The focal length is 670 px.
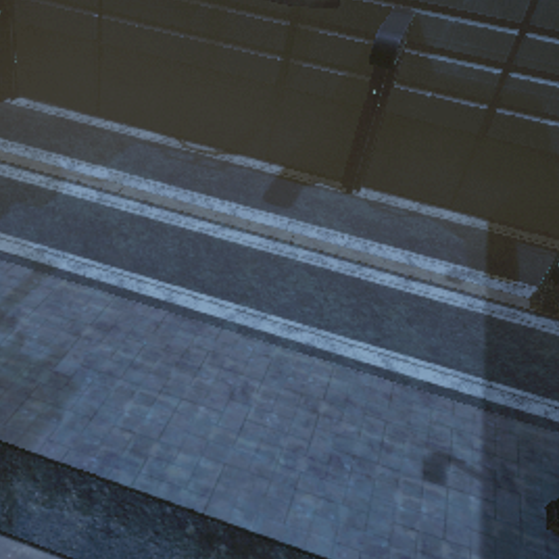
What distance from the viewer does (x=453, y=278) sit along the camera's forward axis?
18502 millimetres

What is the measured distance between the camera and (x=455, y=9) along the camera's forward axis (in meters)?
20.0

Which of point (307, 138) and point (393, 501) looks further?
point (307, 138)

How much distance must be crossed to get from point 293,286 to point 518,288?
6277 mm

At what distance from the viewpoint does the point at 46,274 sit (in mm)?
14833

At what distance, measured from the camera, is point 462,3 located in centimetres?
1993

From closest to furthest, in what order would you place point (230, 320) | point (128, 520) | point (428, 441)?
point (128, 520)
point (428, 441)
point (230, 320)

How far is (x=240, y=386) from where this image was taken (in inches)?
506

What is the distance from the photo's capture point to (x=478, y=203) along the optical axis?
2224 cm

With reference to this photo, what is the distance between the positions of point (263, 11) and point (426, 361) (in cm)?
1173

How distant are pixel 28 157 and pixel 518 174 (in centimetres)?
1439

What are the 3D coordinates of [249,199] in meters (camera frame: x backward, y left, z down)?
(-20.33, 1.00, -2.14)

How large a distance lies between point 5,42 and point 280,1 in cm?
945

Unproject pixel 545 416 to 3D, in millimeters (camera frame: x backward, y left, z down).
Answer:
(-14130, -5342, 2907)

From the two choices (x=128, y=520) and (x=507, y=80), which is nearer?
(x=128, y=520)

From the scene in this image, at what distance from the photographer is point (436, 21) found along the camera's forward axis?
20223 mm

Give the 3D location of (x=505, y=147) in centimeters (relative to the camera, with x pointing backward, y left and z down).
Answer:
(-2141, -632, -349)

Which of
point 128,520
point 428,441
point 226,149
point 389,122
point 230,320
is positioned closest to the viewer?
point 128,520

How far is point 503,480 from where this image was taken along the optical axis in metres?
12.2

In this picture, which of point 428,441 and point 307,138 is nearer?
point 428,441

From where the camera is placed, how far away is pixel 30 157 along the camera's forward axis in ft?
65.5

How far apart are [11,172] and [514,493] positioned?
49.8 ft

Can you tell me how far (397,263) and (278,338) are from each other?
5.34 meters
